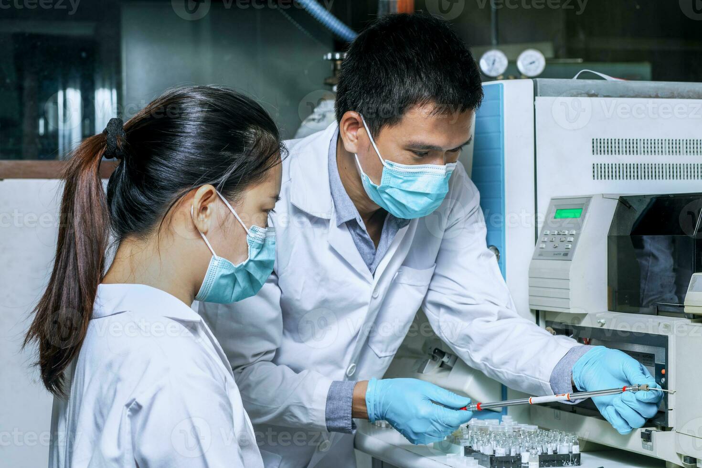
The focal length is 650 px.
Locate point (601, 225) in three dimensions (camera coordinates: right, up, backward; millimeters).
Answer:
(485, 16, -1266)

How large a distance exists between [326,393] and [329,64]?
7.32ft

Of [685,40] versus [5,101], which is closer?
[5,101]

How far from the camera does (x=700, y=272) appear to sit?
1075 mm

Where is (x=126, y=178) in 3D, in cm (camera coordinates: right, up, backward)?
(-33, 8, -95)

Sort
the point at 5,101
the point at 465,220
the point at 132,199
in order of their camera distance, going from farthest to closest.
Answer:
1. the point at 5,101
2. the point at 465,220
3. the point at 132,199

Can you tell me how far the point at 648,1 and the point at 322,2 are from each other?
1747mm

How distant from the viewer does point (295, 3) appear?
312 cm

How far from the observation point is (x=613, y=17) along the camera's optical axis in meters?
3.56

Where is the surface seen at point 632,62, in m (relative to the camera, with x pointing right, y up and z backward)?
(1.53, 0.93, -3.54)

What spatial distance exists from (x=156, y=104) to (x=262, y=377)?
1.87 ft

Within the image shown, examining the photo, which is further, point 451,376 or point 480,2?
point 480,2

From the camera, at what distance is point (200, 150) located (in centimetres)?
92

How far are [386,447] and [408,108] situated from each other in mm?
680

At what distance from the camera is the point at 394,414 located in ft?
3.96

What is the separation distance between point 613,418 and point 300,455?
643mm

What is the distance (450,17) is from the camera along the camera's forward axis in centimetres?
390

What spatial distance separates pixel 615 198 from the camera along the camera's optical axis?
50.4 inches

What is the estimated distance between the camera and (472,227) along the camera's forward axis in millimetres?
1470

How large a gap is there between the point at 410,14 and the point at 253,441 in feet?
2.93

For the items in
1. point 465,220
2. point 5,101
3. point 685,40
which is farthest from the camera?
point 685,40

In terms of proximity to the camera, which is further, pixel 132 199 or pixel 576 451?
pixel 576 451

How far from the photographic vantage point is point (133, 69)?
9.47 feet
